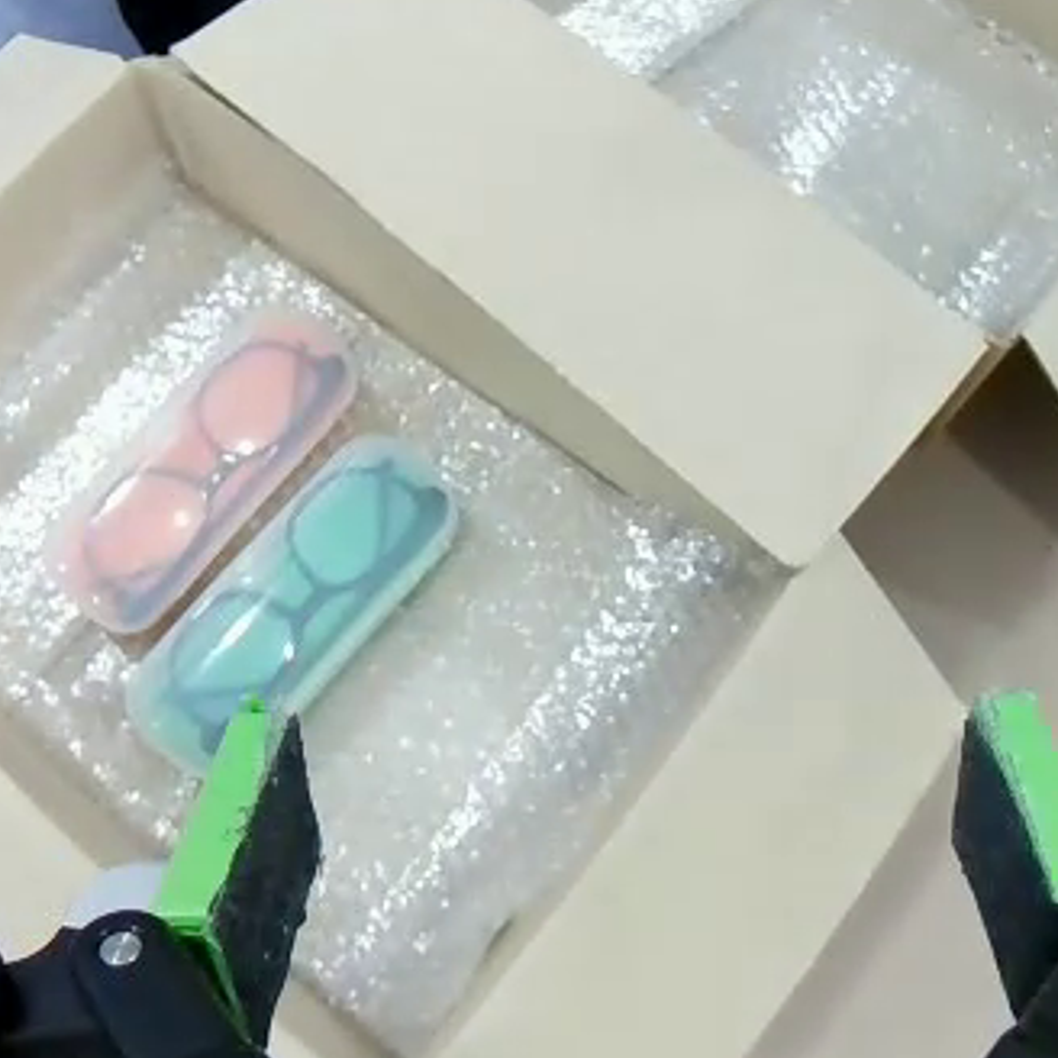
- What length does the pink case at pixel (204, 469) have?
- 162 millimetres.
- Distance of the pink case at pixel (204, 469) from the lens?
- 508 millimetres.
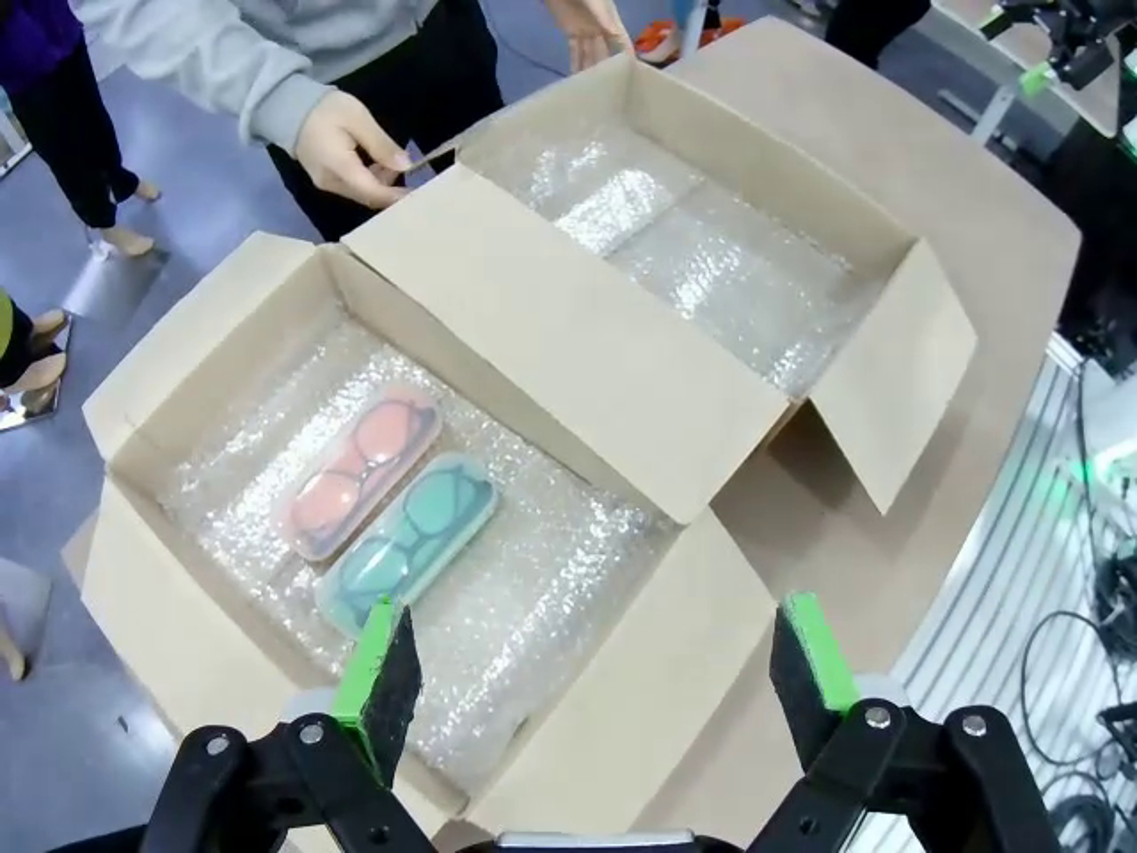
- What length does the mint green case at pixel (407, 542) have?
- 163 millimetres.
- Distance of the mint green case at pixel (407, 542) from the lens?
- 450 millimetres.
